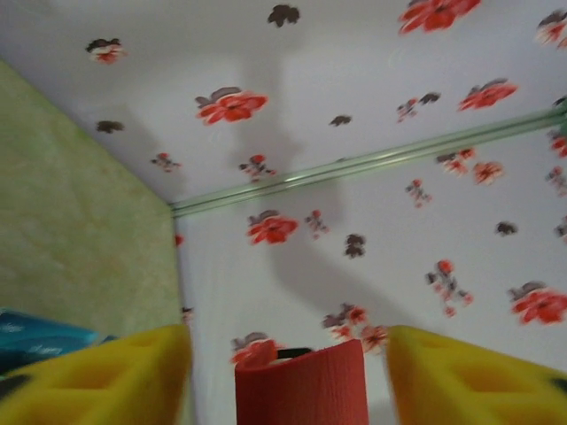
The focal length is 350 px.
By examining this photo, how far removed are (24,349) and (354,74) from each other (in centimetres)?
55.4

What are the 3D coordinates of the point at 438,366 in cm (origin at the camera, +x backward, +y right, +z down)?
(-7.3, 3.3, 3.2)

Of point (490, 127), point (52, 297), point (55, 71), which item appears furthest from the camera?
point (490, 127)

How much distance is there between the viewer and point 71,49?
0.419 metres

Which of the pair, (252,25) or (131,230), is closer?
(252,25)

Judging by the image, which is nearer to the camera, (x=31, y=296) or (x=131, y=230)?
(x=31, y=296)

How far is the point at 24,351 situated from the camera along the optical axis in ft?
0.702

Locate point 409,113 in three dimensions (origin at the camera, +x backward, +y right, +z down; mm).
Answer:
(-710, 259, -202)

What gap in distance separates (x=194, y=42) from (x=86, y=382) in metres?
0.471

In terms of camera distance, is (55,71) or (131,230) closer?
(55,71)

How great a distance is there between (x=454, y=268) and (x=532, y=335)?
0.606 feet

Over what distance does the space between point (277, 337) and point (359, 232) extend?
0.290 meters

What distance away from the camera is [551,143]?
0.801 metres

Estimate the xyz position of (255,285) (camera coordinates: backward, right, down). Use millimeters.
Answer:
(-773, -62, 163)

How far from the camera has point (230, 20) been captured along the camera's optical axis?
1.435ft

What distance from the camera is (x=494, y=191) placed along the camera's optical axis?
779 millimetres

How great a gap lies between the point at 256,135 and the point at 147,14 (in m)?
0.295

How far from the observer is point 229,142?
66.7 cm

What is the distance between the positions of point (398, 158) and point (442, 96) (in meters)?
0.180

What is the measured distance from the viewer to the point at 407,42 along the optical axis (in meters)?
0.536

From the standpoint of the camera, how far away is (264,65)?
515 mm

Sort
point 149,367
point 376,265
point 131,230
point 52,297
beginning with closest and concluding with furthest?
point 149,367
point 52,297
point 131,230
point 376,265

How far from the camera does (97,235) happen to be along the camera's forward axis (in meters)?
0.487
